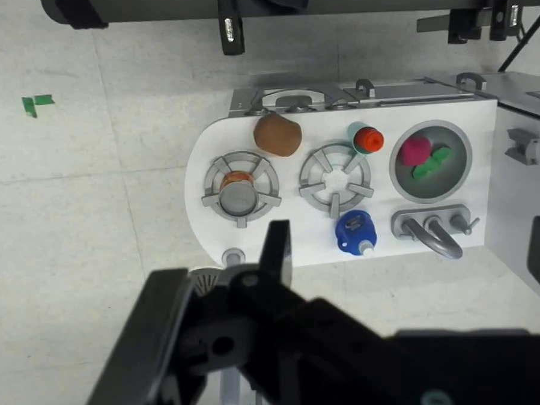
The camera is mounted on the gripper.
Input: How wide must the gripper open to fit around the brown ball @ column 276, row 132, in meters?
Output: 0.078 meters.
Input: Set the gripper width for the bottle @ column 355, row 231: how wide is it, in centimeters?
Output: 7.5 centimeters.
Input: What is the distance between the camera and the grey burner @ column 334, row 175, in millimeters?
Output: 797 millimeters.
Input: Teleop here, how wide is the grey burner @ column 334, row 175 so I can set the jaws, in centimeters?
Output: 13.1 centimeters.
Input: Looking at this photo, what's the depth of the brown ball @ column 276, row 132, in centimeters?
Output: 69.9 centimeters.
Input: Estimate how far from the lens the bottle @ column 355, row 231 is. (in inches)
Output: 32.5 inches.
